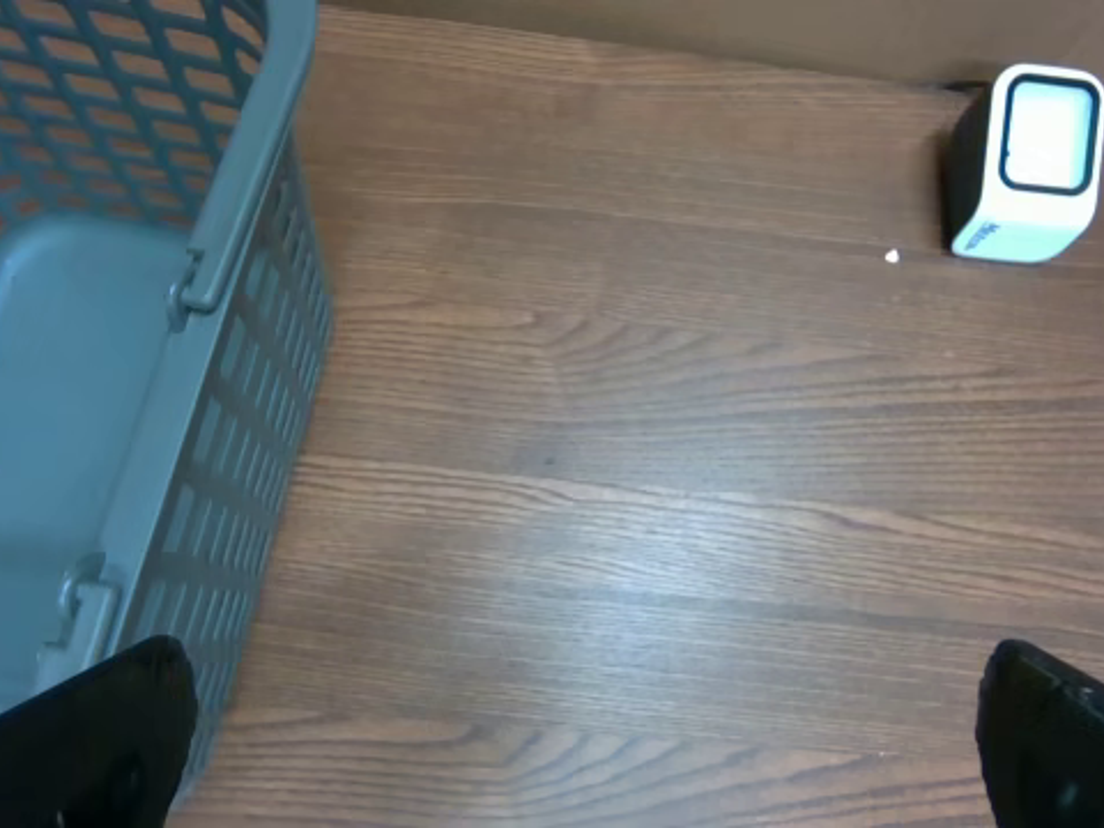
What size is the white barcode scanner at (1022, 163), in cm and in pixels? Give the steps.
Real span ≈ 14.1 cm
Edges: (1014, 259), (1032, 65)
Apparent span = √((1032 − 1014)² + (259 − 65)²) = 195 px
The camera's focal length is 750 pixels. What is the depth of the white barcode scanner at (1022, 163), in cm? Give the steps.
Depth = focal length × real span ÷ apparent span = 750 × 14.1 ÷ 195 = 54.2 cm
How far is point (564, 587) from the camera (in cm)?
50.0
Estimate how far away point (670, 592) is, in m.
0.506
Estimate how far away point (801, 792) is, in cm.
47.7
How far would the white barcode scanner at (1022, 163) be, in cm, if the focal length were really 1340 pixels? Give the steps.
Depth = focal length × real span ÷ apparent span = 1340 × 14.1 ÷ 195 = 96.9 cm
